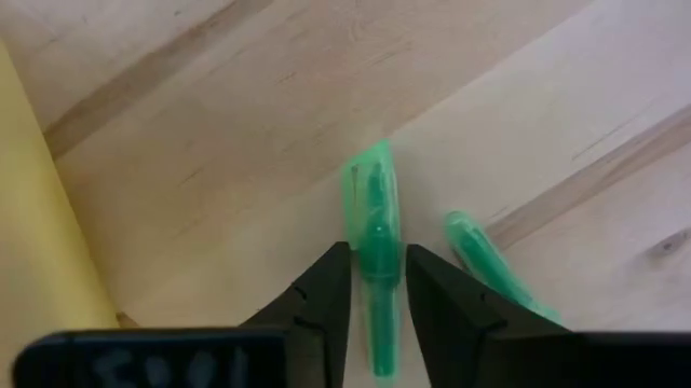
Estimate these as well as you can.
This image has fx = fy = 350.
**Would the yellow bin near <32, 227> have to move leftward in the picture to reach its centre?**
no

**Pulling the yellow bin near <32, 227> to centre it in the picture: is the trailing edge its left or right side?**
left

